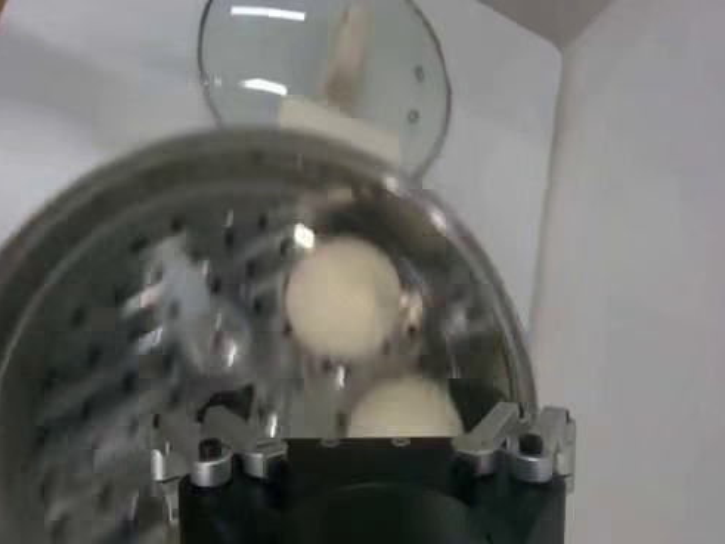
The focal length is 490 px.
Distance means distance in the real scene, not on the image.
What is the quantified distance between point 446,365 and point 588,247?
29.9 centimetres

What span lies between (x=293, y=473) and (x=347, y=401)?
0.174 m

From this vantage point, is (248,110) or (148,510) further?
(248,110)

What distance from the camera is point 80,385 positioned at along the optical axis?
0.847 feet

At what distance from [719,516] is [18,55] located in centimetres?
67.7

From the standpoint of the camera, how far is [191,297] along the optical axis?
29.2 cm

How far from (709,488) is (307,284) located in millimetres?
331

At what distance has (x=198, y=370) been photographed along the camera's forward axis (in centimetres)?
28.5

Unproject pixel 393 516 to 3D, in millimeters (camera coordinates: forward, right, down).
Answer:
(128, 8, 65)

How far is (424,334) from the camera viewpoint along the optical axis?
13.42 inches

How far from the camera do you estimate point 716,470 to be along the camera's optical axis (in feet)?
1.196

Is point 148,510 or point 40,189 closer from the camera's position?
point 148,510

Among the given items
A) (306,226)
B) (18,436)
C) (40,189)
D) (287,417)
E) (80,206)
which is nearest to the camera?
(80,206)

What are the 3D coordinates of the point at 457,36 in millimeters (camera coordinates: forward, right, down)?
(602, 114, -286)

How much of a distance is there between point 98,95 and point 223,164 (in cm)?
26.2

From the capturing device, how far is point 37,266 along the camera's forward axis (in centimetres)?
22.7

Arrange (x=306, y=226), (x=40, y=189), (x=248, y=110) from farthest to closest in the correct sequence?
(x=248, y=110) → (x=40, y=189) → (x=306, y=226)

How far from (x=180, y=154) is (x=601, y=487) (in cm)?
43.5

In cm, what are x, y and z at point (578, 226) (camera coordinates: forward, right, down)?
(56.5, 24.2, -5.1)

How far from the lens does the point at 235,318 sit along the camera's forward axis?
300 millimetres

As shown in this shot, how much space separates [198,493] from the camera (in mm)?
135

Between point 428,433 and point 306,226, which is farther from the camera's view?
point 306,226

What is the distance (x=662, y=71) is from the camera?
1.736ft
